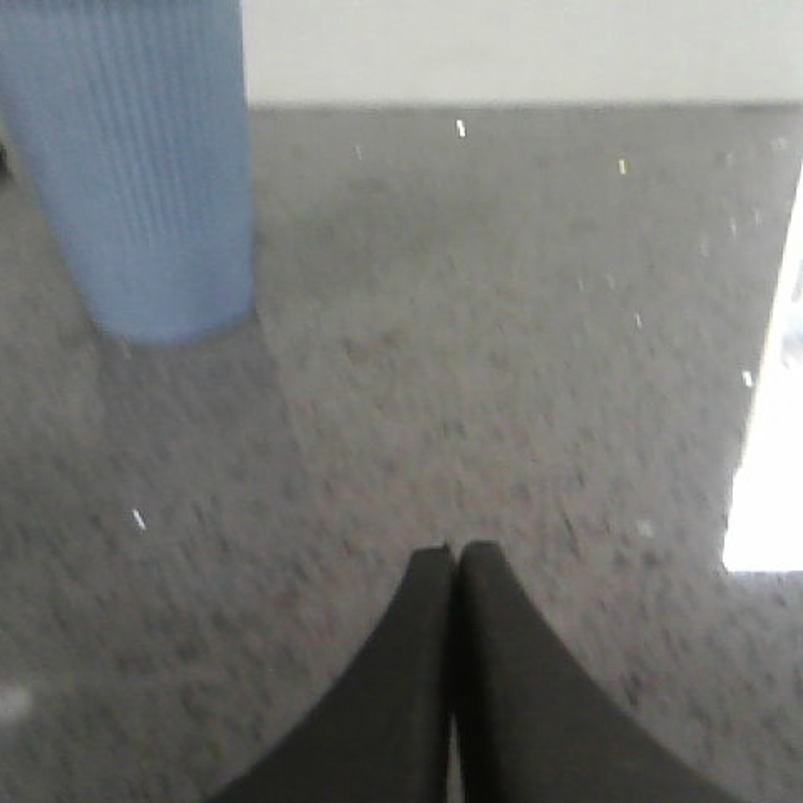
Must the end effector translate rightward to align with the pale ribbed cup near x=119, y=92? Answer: No
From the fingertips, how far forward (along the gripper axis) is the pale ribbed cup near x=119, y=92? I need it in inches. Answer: Approximately 5.7 inches
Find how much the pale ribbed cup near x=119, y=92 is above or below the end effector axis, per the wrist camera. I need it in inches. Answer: Up 2.6 inches
